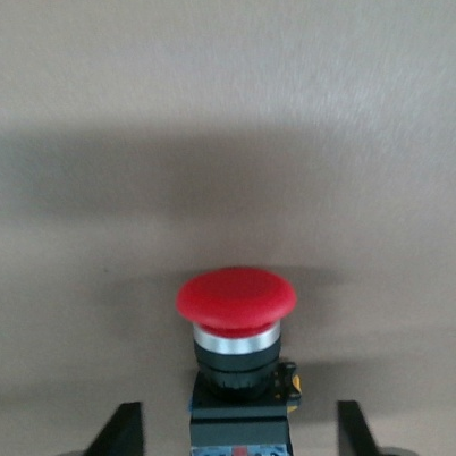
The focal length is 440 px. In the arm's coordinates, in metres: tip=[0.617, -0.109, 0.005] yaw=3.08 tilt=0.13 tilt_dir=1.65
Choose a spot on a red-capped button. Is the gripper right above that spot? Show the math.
Red-capped button: pixel (238, 376)
Where the gripper would land: (239, 417)
Gap right in the image ≈ 0.001 m
Gap up in the image ≈ 0.028 m
Image right, in the arm's axes = (cos(yaw), sin(yaw)) = (cos(3.08), sin(3.08)) = (-0.998, 0.062)
Image up, in the arm's axes = (-sin(yaw), cos(yaw)) = (-0.062, -0.998)
Move = gap right × image right + gap up × image up = 0.001 × (-0.998, 0.062) + 0.028 × (-0.062, -0.998) = (-0.003, -0.028) m
New position = tip + move = (0.617, -0.109) + (-0.003, -0.028) = (0.614, -0.137) m
Distance to move = √((-0.003)² + (-0.028)²) = 0.028 m
Lined up (within 0.02 m)? 0.028 ≥ 0.02, so no
